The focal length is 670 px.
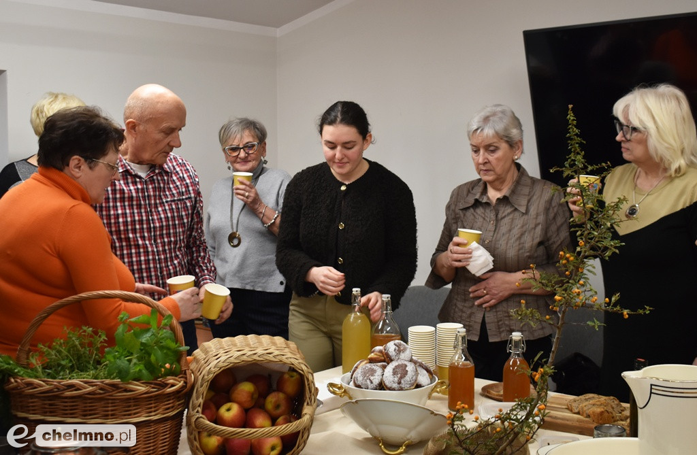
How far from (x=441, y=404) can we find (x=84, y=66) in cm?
380

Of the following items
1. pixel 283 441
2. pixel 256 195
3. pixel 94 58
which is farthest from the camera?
pixel 94 58

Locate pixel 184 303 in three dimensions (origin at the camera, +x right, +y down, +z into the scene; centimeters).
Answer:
(-51, 24, 206)

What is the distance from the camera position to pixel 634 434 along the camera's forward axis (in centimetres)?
142

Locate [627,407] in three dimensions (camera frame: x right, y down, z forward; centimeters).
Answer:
(73, 47, 174)

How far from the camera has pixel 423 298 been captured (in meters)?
3.95

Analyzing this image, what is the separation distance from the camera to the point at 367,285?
2.59 meters

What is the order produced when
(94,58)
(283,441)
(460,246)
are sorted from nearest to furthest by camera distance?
(283,441) < (460,246) < (94,58)

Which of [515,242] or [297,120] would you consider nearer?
[515,242]

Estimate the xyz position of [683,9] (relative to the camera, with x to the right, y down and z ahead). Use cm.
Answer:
(153, -99, 305)

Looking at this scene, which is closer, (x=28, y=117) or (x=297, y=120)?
(x=28, y=117)

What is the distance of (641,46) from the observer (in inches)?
113

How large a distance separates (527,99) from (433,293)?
1221 millimetres

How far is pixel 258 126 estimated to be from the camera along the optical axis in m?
3.48

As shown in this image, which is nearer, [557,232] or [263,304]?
[557,232]

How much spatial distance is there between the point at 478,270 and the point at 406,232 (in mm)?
334

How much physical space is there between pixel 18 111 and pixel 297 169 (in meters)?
1.99

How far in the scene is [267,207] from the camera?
132 inches

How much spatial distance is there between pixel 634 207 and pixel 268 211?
1.72 m

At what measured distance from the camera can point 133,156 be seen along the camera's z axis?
8.36 ft

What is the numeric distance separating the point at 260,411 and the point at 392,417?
0.96 ft

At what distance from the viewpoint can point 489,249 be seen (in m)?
2.60

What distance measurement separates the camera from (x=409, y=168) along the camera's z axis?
4348 millimetres
